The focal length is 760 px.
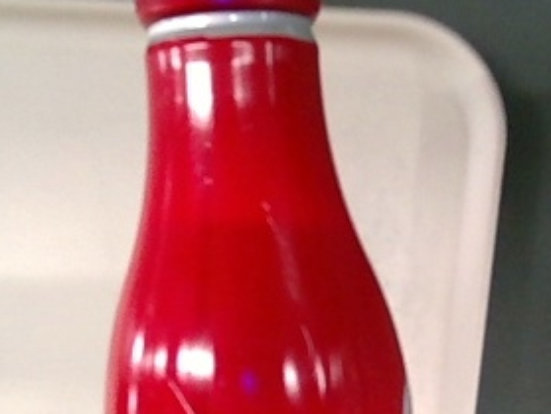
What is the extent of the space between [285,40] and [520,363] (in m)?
0.161

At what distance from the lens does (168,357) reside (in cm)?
10.6

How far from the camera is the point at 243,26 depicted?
0.109 metres

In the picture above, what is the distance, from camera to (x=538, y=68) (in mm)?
234

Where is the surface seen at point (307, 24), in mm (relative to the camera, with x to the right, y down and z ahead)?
(5, -26, 115)

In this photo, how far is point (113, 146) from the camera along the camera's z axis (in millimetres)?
257

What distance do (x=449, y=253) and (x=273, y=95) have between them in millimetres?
141

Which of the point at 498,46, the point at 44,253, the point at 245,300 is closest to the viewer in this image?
the point at 245,300

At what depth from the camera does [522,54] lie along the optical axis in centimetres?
23.5

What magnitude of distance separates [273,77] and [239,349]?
0.126 feet

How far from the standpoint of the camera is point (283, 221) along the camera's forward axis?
10.7cm

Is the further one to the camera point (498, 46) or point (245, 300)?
point (498, 46)

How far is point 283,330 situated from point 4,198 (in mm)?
186

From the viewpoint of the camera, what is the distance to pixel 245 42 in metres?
0.109

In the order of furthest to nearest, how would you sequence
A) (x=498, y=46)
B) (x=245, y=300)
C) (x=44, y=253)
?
(x=44, y=253) → (x=498, y=46) → (x=245, y=300)

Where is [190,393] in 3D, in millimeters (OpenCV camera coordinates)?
(-12, 26, 104)

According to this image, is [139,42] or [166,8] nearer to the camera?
[166,8]

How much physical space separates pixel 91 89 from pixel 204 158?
0.161 metres

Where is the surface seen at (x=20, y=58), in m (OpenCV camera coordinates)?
(-0.084, -0.048, 0.264)

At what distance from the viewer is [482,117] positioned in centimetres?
23.2

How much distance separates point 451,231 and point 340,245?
13.3 centimetres

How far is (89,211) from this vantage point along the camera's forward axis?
25.9 cm
